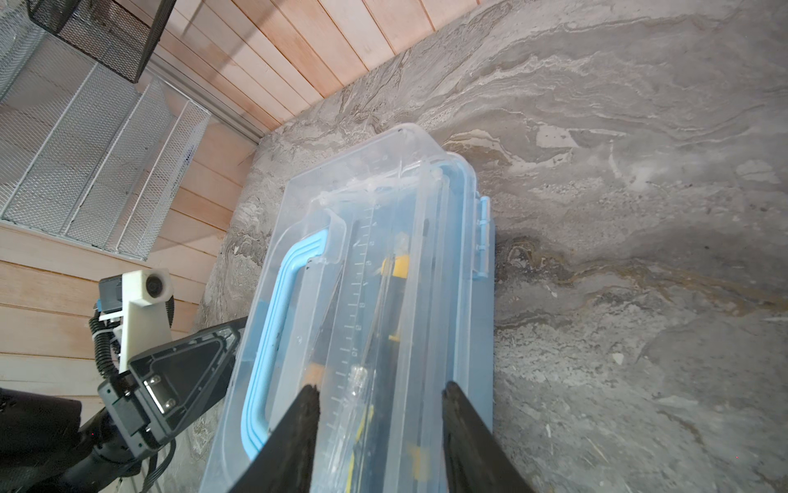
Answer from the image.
<question>My fingers vs the blue handle at (310, 247): how far apart, left to right? Reply in plain English.</question>
<answer>About 45 mm to the left, I think.</answer>
<question>how far in front of the tool tip is the blue handle at (310, 247), along the approach
Reply in plain English.</question>
<answer>About 117 mm.</answer>
